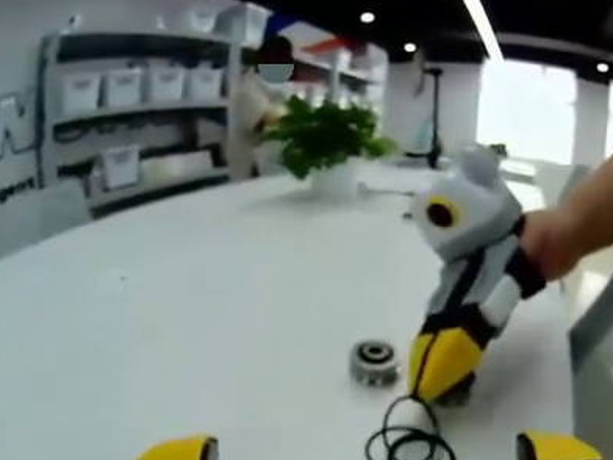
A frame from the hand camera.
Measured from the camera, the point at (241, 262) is 0.51 metres away.
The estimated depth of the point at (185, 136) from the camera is 2.83 metres.
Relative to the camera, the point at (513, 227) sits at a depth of 0.22 metres.
